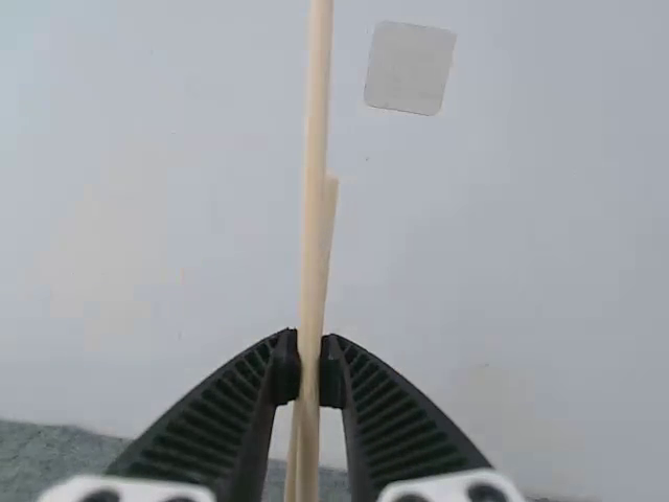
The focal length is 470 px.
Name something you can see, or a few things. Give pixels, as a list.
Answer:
- grey square plate [410,68]

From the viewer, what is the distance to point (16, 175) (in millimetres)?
414

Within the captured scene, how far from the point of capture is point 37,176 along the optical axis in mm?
413

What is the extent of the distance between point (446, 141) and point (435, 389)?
227mm

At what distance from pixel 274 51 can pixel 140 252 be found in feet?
0.697

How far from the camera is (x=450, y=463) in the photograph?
82mm

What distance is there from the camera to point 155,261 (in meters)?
0.431

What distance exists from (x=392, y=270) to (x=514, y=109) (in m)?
0.162

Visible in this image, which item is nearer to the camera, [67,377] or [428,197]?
[428,197]

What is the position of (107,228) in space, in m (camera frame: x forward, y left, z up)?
(0.424, 0.213, 0.021)

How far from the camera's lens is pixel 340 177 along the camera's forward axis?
39.4cm

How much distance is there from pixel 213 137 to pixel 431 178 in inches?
7.23

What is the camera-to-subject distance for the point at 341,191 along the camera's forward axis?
0.397 meters

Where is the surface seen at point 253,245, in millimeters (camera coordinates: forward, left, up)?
(419, 81, 6)

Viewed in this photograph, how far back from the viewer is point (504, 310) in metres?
0.416

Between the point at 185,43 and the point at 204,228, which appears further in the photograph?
the point at 204,228

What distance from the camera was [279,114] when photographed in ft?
1.259
